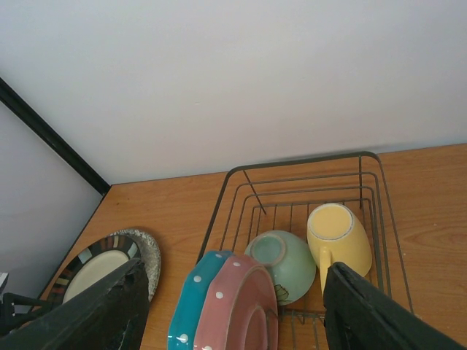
If you read the photo like a line of English text, does the yellow mug come after or before the middle? after
If this photo were cut into a left photo and a right photo, which one, left or right, would the yellow mug mostly fit into? right
